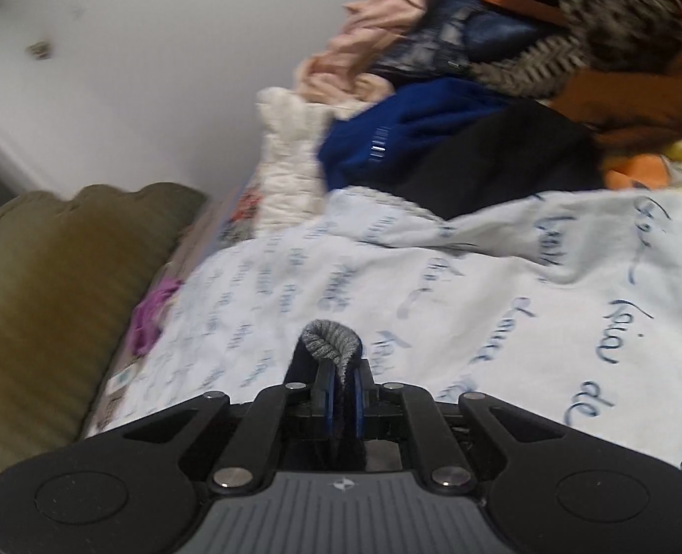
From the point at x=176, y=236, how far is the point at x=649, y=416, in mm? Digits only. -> 1913
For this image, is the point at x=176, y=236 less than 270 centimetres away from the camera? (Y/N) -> Y
